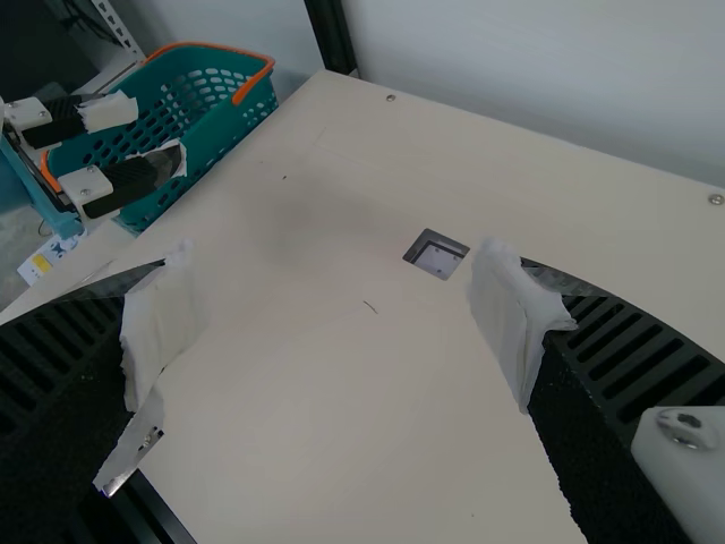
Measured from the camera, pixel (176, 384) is 50.8 centimeters away.
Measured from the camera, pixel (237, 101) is 67.2 centimeters away.
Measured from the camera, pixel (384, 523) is 39.0 centimeters away.
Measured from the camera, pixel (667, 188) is 49.4 centimeters away.
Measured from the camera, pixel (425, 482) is 40.0 centimeters away.
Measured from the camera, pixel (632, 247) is 46.8 centimeters away.
